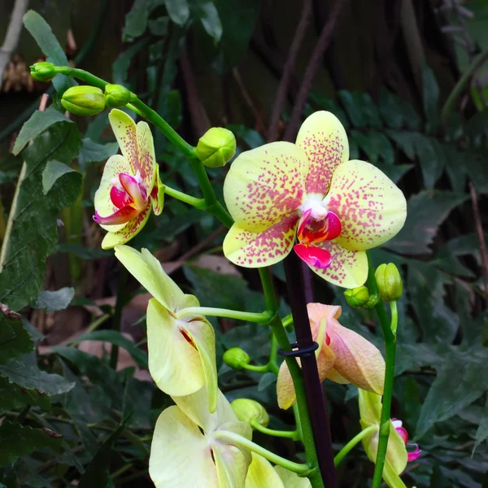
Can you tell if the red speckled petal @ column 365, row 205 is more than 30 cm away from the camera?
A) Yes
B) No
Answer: A)
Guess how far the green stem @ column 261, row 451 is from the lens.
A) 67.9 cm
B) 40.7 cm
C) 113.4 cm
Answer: B)
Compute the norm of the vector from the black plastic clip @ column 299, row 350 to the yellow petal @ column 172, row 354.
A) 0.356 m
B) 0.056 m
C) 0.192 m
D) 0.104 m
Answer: B)
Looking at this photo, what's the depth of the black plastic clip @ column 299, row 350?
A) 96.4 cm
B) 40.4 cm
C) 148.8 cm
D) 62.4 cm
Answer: B)
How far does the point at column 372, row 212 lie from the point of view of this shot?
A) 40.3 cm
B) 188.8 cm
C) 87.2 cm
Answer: A)
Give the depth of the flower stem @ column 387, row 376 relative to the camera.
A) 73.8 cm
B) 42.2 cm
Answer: B)
